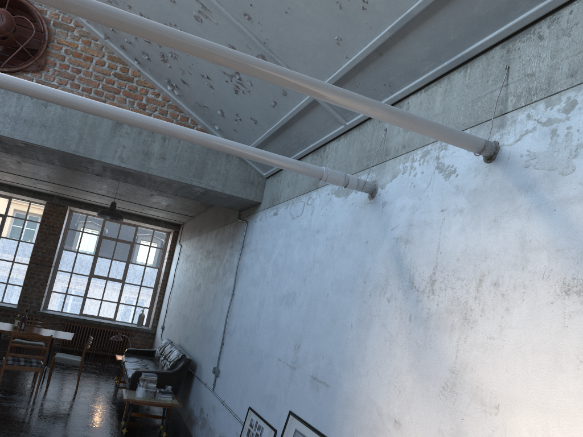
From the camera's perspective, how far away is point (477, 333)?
2.54 meters

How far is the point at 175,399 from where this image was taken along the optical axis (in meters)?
7.56

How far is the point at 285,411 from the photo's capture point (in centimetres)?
452

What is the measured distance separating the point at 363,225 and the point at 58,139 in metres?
4.13

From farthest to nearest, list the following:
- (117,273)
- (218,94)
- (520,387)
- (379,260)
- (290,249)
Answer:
(117,273) > (218,94) > (290,249) > (379,260) > (520,387)

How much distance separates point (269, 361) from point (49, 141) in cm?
371

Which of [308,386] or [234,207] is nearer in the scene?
[308,386]

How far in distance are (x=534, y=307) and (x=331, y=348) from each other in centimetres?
199

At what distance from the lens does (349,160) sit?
4.51 metres

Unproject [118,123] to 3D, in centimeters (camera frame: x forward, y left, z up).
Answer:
(638, 219, 120)

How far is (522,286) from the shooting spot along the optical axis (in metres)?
2.34

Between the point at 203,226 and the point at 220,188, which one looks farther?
the point at 203,226

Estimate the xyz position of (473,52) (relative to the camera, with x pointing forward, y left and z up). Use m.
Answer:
(3.06, -1.10, 1.01)

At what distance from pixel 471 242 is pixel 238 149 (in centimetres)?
169

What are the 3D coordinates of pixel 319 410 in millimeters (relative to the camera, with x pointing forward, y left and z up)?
(3915, -219, -1490)

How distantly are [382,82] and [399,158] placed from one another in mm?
630

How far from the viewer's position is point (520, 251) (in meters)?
2.40

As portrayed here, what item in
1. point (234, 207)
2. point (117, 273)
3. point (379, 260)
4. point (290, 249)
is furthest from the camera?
point (117, 273)

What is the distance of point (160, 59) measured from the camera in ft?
19.4

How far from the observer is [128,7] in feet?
17.5

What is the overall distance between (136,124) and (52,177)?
340 inches

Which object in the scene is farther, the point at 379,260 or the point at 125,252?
the point at 125,252

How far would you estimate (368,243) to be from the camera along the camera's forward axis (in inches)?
151
